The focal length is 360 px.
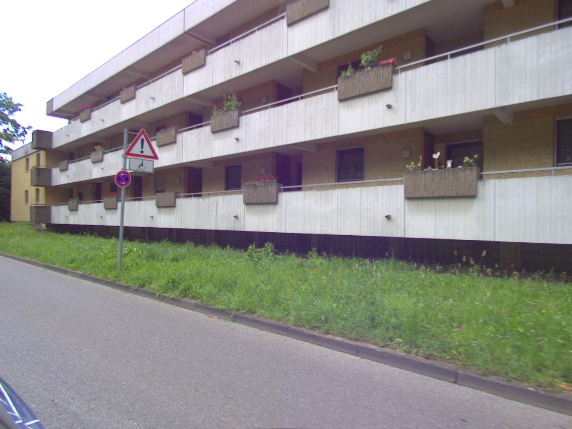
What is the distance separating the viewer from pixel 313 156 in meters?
12.3

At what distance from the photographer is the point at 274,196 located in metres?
11.4

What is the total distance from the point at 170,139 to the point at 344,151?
7956 millimetres

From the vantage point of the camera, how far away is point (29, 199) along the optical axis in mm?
30202

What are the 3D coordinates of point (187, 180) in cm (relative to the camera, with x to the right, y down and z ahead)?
(-495, -169, 1791)

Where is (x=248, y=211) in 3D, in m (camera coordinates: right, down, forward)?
(-1.28, -0.09, 12.26)

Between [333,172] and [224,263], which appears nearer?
[224,263]

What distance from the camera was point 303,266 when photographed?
8028mm

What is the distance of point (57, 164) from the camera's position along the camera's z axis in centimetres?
2804

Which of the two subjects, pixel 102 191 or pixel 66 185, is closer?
pixel 102 191

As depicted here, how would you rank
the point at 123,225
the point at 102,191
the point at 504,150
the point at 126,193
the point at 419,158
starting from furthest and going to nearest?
the point at 102,191
the point at 126,193
the point at 123,225
the point at 419,158
the point at 504,150

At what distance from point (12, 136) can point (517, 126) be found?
45.9 metres

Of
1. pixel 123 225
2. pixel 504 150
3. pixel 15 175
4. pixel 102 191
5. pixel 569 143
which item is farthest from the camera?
pixel 15 175

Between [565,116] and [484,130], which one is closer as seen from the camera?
[565,116]

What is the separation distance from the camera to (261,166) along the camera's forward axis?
14039 mm

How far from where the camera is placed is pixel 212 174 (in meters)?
16.1

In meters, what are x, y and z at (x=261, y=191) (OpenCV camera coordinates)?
(-0.80, -0.73, 11.75)

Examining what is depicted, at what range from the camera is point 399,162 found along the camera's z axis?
1029 centimetres

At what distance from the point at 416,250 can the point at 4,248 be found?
17.0 metres

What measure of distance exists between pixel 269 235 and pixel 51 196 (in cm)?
2257

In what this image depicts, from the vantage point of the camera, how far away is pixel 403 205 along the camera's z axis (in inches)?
340

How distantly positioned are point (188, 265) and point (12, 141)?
132 ft

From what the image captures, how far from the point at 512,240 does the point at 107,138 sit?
23966 mm
